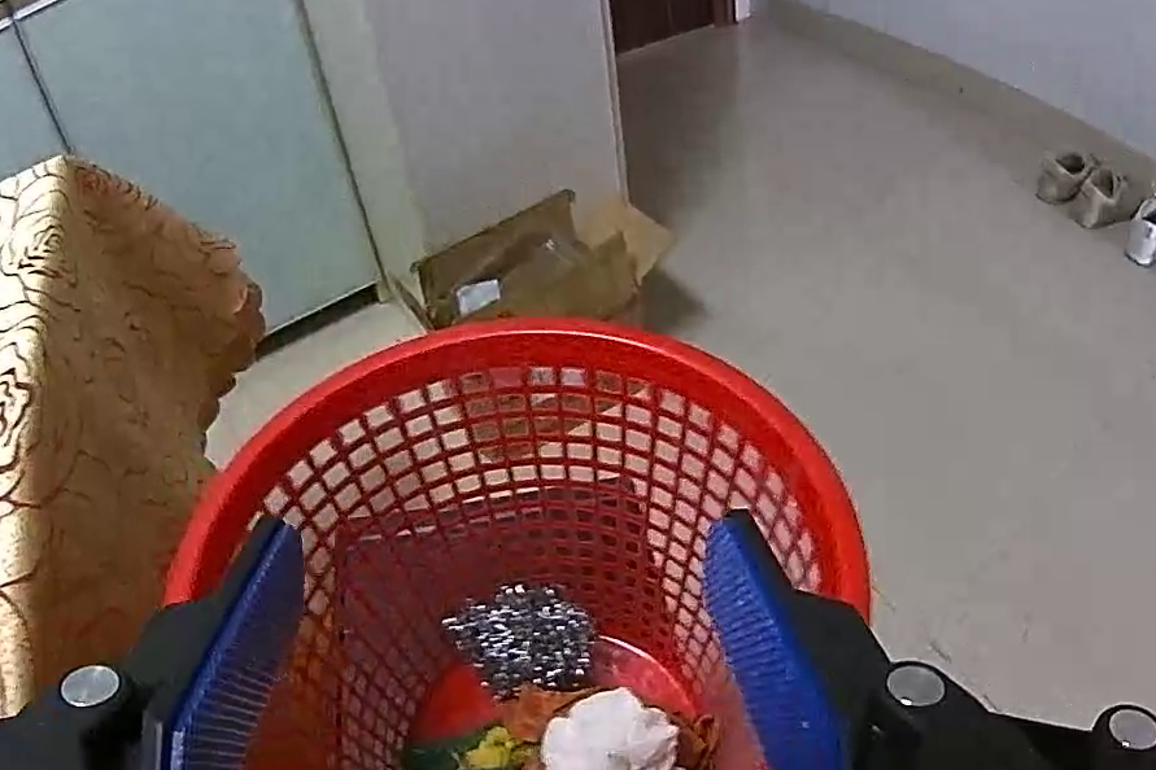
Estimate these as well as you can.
The camera's distance to the dotted grey scrap near (523, 635) comes out to 33.4 cm.
The real-world width of the dotted grey scrap near (523, 635) is close to 6.5 cm.
The dotted grey scrap near (523, 635) and the yellow-green wrapper near (466, 766) sit about 6.4 cm from each other.
